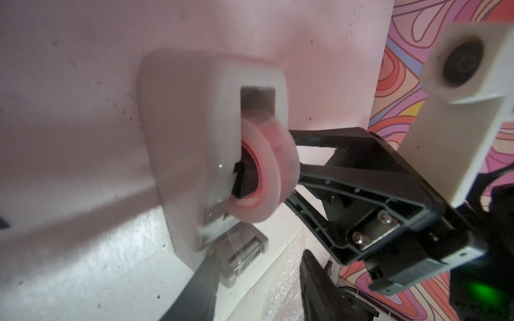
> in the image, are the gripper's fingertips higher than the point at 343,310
Yes.
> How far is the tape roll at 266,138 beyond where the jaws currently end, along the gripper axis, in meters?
0.006 meters.
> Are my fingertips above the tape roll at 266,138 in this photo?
No.
